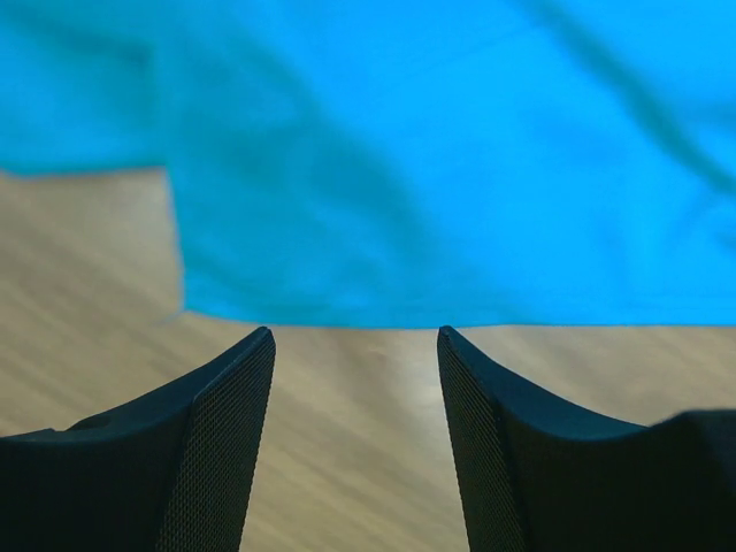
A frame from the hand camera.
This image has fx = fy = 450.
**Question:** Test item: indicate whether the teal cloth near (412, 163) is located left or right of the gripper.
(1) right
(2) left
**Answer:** 1

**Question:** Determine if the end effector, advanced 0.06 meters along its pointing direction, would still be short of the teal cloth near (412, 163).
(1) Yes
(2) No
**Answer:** 1

